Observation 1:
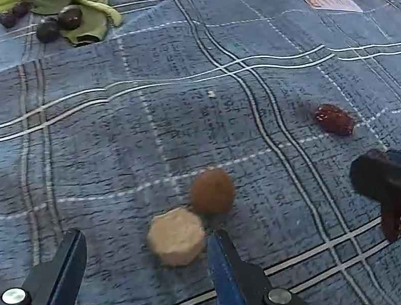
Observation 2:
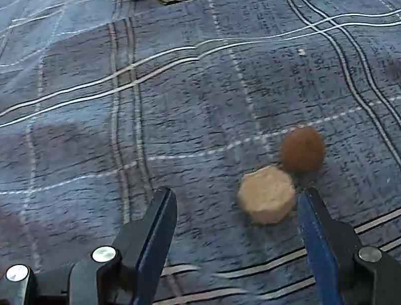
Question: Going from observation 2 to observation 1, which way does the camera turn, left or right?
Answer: Right

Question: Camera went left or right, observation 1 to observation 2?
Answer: Left

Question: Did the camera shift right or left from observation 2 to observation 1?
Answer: Right

